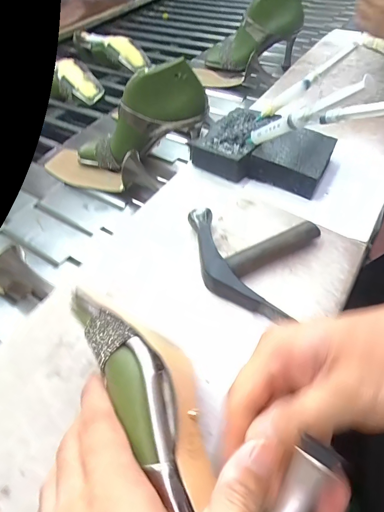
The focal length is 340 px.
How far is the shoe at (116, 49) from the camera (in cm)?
87.9
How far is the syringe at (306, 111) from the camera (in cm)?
37.1
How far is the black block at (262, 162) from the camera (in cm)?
46.2
